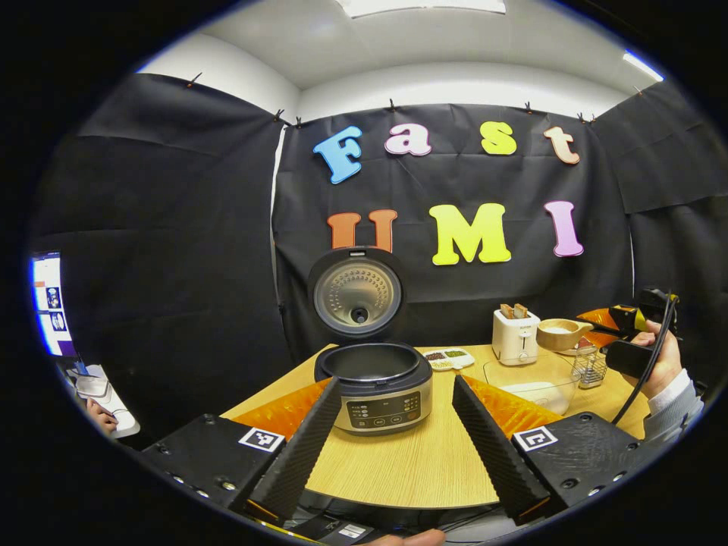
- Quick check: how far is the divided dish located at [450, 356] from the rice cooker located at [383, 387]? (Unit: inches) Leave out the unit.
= 17.4
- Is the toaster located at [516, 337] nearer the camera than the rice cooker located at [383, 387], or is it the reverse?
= rice cooker
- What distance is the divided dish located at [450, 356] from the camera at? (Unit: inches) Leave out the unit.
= 27.8
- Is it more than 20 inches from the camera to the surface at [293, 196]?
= yes
